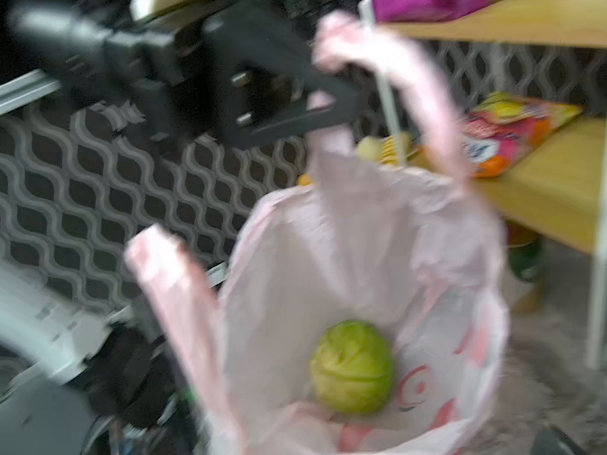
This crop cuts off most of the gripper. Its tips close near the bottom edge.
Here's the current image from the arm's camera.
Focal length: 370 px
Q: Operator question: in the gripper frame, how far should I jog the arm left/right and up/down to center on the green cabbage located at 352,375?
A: Go 0.002 meters right and 0.201 meters down.
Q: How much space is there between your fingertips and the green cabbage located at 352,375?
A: The gap is 0.296 meters.
